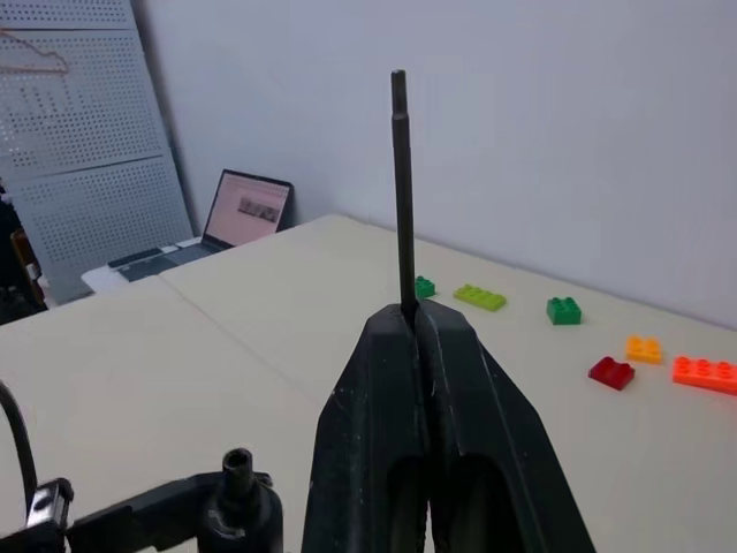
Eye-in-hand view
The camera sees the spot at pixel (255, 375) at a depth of 49.9 cm.
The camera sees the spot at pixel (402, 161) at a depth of 8.8 cm.
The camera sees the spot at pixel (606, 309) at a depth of 56.0 cm.
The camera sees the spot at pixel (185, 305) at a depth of 66.0 cm.
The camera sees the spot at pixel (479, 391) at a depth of 6.7 cm.
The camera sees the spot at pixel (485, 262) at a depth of 71.2 cm.
